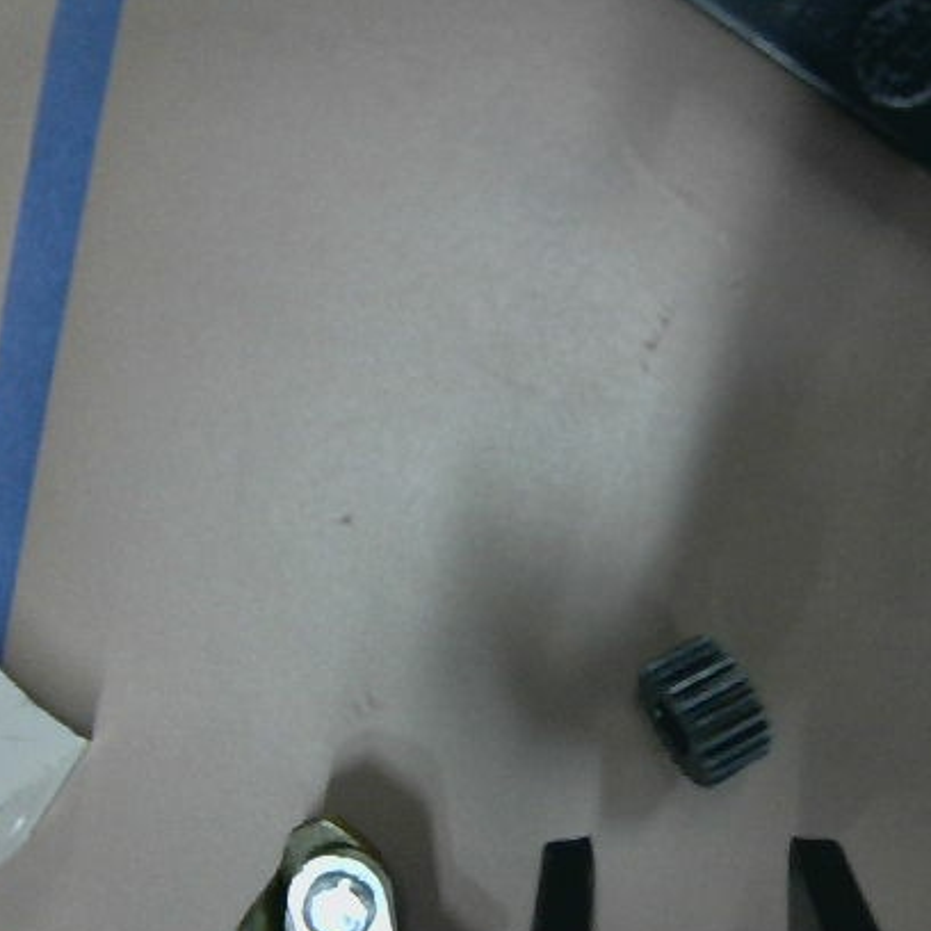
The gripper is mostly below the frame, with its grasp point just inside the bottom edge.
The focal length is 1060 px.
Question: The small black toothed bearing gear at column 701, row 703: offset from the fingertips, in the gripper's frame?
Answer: Right by 0.003 m, up by 0.027 m and forward by 0.017 m

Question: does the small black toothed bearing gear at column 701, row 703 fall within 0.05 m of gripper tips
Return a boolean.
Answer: True

